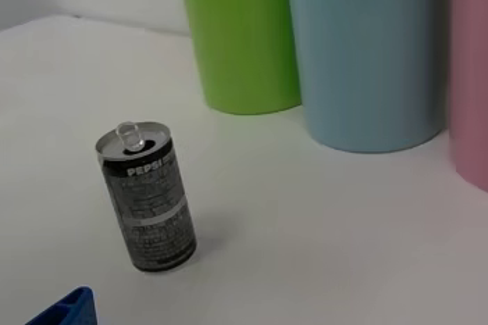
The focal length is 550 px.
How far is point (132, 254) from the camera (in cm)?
40.6
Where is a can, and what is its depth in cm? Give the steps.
Pixel: (143, 181)
Opposite edges: (128, 123), (167, 268)
Span in pixels = √((167 − 128)² + (268 − 123)²) = 150 px
Physical span ≈ 11.1 cm
Depth = focal length × physical span / span in pixels = 550 × 11.1 / 150 = 40.7 cm
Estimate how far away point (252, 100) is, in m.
0.620
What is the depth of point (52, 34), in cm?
101.5
